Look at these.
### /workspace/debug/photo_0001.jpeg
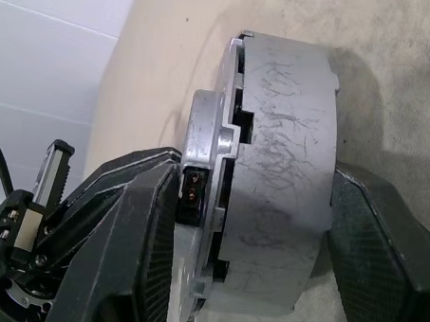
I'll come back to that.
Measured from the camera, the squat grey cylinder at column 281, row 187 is 3.5 inches away.
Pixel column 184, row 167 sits 3.9 inches from the camera.
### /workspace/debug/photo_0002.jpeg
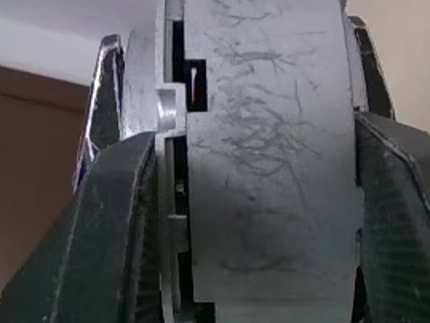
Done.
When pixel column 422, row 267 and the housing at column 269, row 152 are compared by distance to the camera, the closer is pixel column 422, row 267.
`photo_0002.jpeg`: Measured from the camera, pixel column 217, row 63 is 3.7 inches away.
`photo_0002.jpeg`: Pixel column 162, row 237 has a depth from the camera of 3.6 inches.
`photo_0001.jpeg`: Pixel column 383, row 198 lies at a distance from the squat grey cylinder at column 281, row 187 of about 0.9 inches.
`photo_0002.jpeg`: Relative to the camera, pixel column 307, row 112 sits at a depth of 3.7 inches.
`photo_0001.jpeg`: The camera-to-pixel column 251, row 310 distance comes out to 4.3 inches.
